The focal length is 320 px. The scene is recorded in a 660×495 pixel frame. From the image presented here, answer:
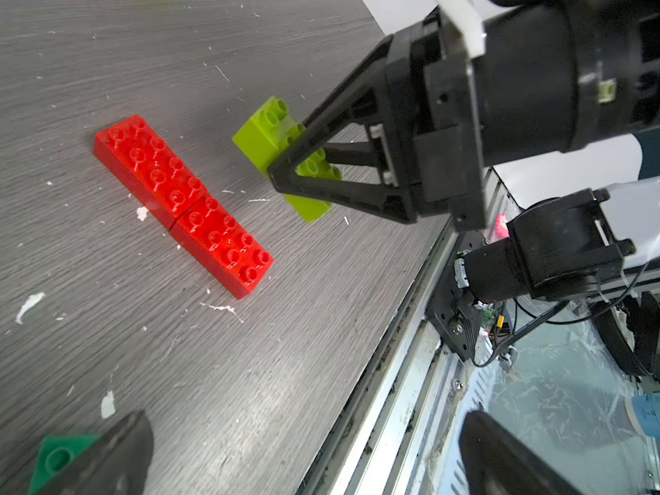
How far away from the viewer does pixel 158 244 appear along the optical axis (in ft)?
0.656

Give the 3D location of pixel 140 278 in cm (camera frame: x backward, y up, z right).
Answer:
(-18.6, -1.8, -11.5)

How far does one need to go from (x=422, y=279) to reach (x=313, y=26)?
334mm

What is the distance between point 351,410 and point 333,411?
0.064ft

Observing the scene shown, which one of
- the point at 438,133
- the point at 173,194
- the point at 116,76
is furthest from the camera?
the point at 116,76

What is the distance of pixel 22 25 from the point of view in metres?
0.188

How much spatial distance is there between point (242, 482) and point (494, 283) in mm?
318

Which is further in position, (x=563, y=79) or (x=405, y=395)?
(x=405, y=395)

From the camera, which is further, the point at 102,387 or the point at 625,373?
the point at 625,373

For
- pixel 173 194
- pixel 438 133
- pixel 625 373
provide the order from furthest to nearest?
pixel 625 373
pixel 173 194
pixel 438 133

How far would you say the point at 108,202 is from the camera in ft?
0.616

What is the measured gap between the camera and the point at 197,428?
179 millimetres

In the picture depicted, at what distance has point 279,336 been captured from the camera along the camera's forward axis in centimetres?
23.5

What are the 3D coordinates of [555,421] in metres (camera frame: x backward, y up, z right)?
(-0.462, -0.217, 0.296)

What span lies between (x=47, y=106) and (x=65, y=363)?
14.5cm

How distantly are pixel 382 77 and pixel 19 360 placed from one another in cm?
19.9

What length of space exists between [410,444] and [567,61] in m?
0.270

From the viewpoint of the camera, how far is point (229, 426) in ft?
0.628

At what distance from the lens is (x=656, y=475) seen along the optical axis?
62.9cm

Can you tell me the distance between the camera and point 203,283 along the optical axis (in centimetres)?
21.1

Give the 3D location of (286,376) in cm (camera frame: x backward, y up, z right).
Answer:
(-22.8, -8.6, -3.2)

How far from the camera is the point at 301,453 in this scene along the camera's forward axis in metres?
0.216

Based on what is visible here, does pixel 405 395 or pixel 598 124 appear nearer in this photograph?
pixel 598 124
